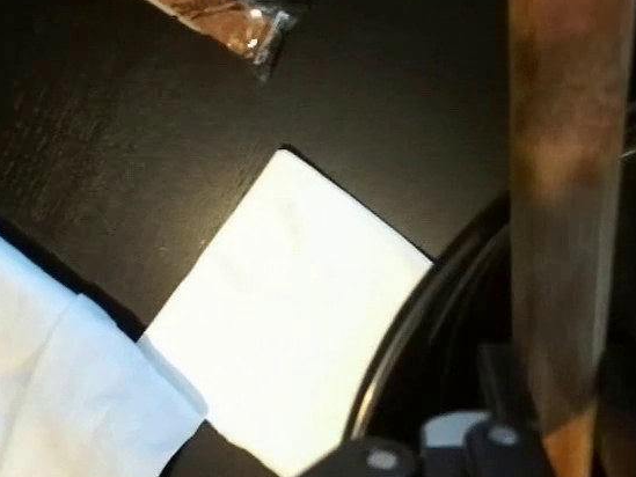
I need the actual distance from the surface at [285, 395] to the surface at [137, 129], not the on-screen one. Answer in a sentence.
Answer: I'd say 17.7 cm.
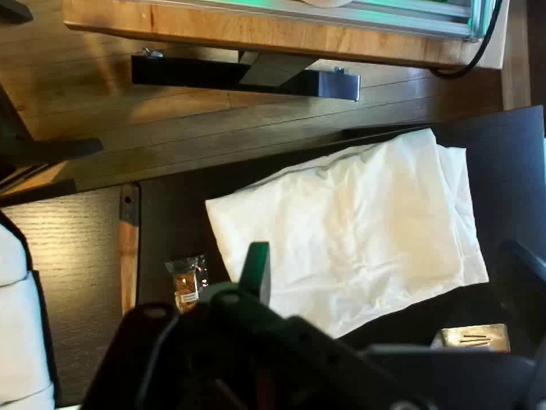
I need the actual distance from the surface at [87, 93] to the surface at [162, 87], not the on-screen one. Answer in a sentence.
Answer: I'd say 21.5 cm.
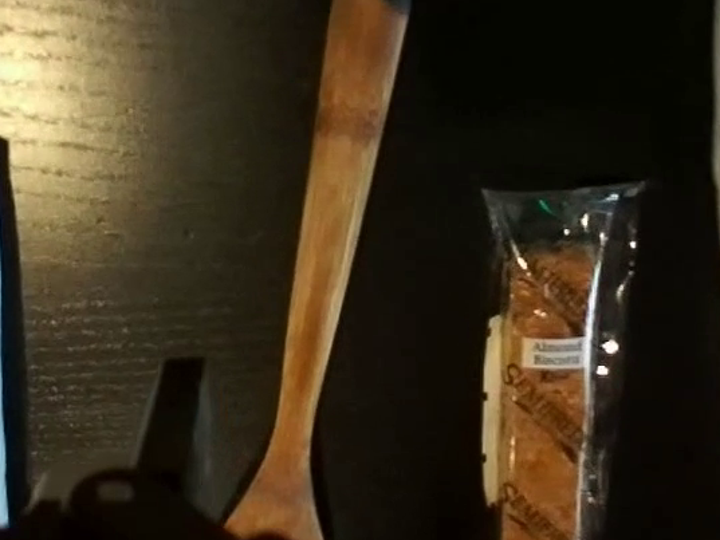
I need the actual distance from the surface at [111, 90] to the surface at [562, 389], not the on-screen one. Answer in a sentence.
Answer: I'd say 16.6 cm.
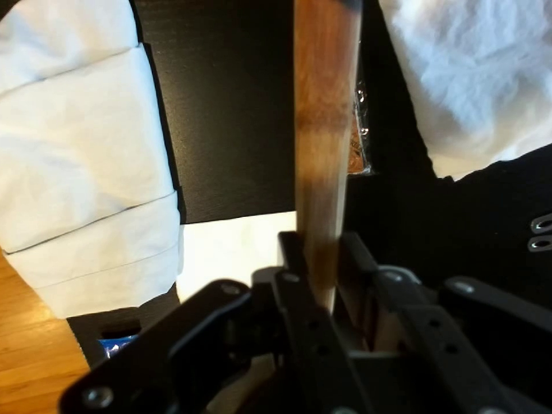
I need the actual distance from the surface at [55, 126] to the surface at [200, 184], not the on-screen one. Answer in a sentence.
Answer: I'd say 15.1 cm.
